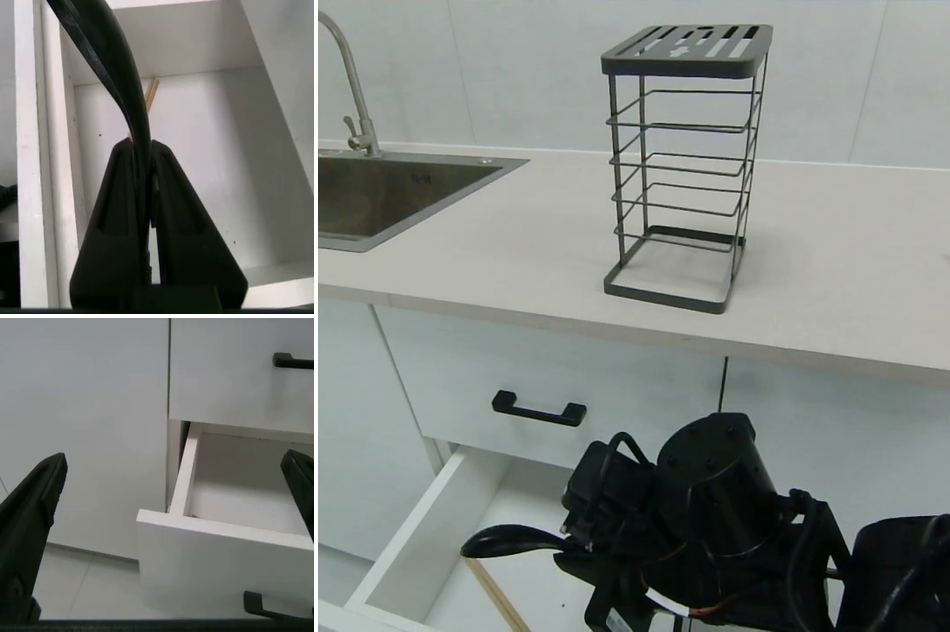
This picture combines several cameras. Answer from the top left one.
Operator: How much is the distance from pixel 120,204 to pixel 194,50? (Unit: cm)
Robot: 35.5 cm.
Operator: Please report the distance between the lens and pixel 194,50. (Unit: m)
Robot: 0.401 m.
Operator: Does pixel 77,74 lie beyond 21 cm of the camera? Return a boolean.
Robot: True
